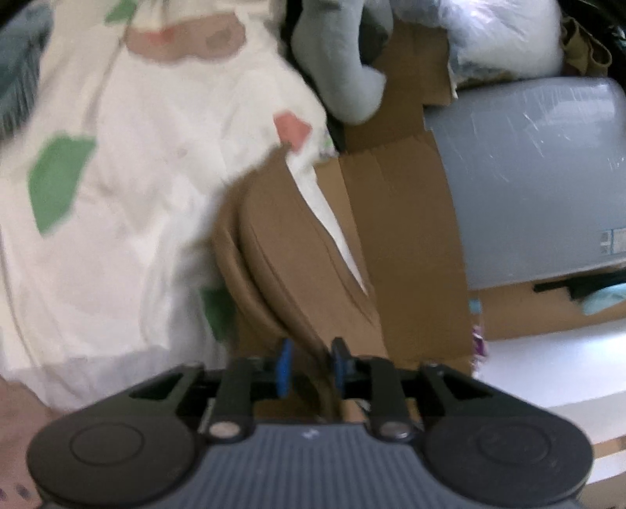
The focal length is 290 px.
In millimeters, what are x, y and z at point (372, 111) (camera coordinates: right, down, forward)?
(94, -258, 413)

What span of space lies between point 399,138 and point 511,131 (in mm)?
242

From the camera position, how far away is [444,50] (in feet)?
1.224

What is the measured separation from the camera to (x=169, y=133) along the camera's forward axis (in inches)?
8.37

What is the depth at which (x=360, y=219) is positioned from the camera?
24.07 inches

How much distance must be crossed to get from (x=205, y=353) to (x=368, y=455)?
204 mm

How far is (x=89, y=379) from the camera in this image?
0.139 meters

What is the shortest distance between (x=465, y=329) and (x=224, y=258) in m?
0.553

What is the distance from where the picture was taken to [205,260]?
0.229 metres

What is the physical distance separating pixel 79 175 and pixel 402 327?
62.0cm

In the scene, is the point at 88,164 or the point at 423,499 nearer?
the point at 423,499

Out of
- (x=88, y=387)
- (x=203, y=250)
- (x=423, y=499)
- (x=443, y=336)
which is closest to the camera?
(x=423, y=499)

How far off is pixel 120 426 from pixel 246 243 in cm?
13.4

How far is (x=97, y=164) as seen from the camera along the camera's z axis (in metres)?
0.159

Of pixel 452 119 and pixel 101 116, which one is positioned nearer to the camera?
pixel 101 116

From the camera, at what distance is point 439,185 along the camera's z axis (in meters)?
0.527

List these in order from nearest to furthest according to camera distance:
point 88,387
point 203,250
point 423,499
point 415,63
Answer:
point 423,499, point 88,387, point 203,250, point 415,63

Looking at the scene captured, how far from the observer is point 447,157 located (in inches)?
20.05

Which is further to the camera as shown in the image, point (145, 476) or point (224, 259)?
point (224, 259)

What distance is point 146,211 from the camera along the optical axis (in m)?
0.203

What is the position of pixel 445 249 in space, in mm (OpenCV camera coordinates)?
(267, -44, 548)

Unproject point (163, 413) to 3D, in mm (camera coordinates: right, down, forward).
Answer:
(-37, 35, 58)

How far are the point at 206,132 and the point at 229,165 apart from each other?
0.042 m
